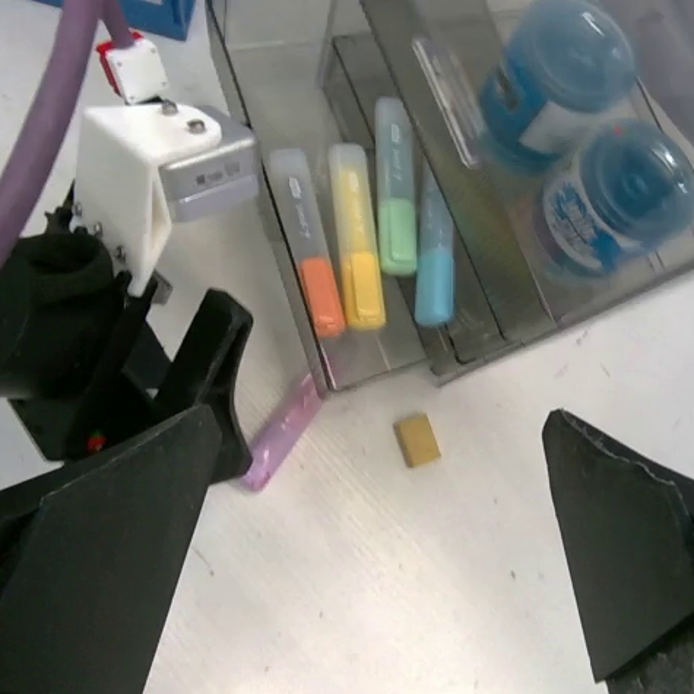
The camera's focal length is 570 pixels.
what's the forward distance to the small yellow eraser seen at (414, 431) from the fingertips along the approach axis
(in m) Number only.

0.126

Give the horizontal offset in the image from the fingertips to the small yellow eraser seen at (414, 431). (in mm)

right 13

